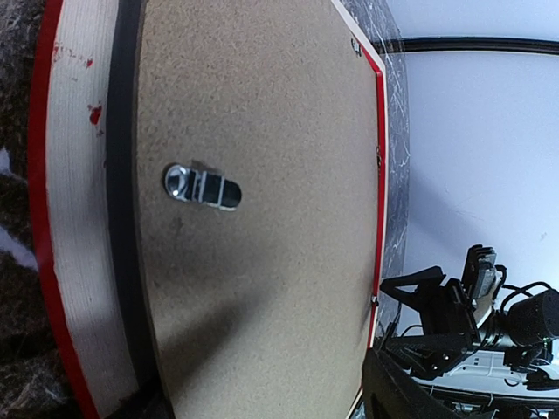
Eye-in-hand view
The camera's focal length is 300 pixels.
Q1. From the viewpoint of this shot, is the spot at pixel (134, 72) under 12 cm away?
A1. Yes.

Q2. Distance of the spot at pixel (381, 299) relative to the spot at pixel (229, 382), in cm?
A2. 38.5

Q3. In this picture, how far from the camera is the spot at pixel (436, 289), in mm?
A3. 324

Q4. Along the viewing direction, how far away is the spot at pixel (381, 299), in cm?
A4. 43.9

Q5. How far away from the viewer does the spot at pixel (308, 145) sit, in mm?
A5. 166

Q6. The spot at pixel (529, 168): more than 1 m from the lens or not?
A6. No.

